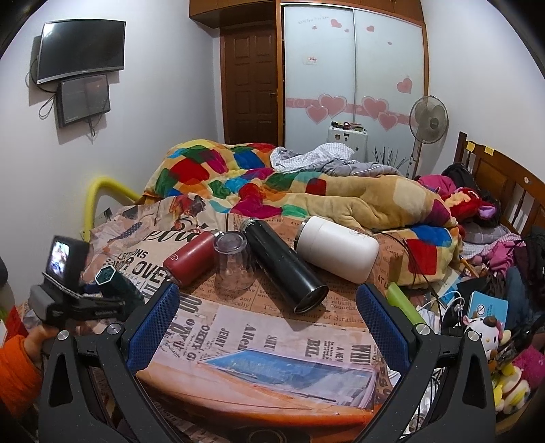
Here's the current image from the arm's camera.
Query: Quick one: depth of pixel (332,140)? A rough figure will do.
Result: 167cm
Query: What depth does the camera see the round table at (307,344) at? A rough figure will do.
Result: 26cm
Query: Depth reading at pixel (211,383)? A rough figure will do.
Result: 22cm
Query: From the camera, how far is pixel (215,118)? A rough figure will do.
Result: 263cm
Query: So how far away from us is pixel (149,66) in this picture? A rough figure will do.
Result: 122cm
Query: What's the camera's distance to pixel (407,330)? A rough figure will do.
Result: 7cm
